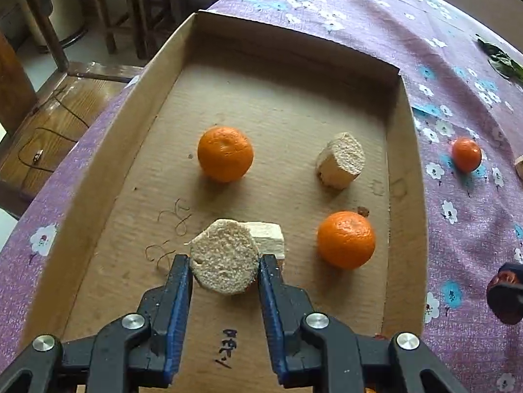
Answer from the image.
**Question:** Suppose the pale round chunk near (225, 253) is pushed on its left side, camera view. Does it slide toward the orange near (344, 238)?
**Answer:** yes

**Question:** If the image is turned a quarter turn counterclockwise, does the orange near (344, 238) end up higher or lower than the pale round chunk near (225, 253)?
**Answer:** higher

